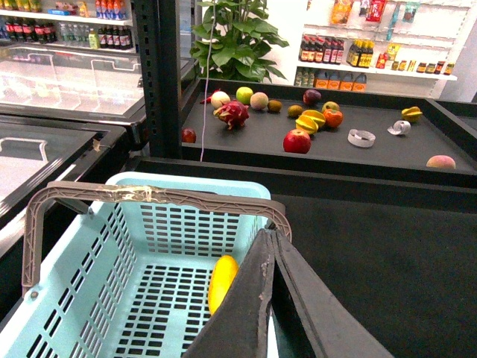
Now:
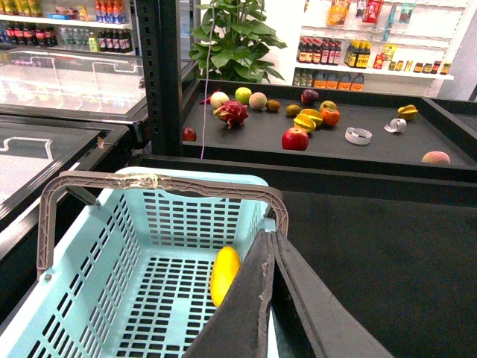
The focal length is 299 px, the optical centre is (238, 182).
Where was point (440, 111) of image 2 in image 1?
[445, 113]
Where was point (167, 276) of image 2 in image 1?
[163, 285]
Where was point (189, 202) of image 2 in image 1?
[187, 209]
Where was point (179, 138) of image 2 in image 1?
[178, 139]
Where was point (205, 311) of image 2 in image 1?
[202, 323]
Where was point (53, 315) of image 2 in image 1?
[39, 335]
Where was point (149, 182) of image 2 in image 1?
[142, 195]
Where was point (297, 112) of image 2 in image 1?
[299, 113]
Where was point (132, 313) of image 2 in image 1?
[126, 325]
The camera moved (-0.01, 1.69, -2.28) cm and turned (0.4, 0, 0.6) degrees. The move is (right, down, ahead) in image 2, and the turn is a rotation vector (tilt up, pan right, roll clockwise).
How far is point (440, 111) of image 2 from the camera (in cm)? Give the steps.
Match in image 1: (445, 113)
Lens distortion: small
Corrected for the turn = (445, 113) rotated by (-0.4, 0, -0.6) degrees = (444, 113)
Parallax in x = 444 - 440 = 4 px, too small to triangulate
Depth by eye ≈ 138.6 cm
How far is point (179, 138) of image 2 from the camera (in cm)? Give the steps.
Match in image 1: (178, 139)
Lens distortion: small
Corrected for the turn = (178, 139) rotated by (-0.4, 0, -0.6) degrees = (178, 142)
Parallax in y = 142 - 138 = 4 px, too small to triangulate
Depth by eye ≈ 88.3 cm
